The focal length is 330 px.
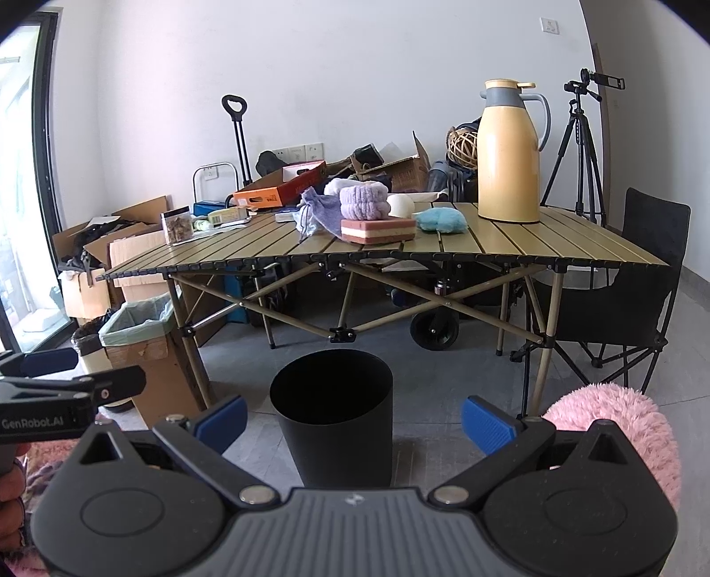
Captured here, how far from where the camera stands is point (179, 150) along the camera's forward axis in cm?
151.0

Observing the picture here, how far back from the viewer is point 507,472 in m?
0.062

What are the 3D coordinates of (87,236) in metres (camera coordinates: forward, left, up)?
(1.409, 1.586, 0.492)

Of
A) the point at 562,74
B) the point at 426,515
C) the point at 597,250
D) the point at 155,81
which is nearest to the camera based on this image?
the point at 426,515

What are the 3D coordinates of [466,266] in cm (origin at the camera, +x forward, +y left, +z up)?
(99.8, -34.5, 16.8)

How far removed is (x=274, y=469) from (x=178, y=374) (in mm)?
366

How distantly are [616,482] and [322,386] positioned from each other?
2.157 feet

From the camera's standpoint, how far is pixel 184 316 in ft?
2.413

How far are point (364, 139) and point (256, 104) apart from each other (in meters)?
0.600

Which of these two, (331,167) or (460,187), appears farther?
(331,167)

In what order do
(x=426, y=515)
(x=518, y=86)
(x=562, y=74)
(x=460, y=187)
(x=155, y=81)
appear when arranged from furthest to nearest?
(x=155, y=81) → (x=562, y=74) → (x=460, y=187) → (x=518, y=86) → (x=426, y=515)

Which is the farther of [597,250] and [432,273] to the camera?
[432,273]

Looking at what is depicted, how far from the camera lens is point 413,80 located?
47.21 inches

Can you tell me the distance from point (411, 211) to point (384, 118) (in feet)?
3.125

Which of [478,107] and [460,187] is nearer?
[460,187]

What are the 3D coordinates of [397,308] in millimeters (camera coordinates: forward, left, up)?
(1448, -175, 52)

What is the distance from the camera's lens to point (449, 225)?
524 mm

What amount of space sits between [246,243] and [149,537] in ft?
2.135

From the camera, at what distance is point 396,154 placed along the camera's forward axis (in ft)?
4.182

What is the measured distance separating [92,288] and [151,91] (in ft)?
4.020

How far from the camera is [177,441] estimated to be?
0.072 m

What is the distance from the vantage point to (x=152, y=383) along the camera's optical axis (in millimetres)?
781

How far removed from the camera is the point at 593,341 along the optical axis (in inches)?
23.32
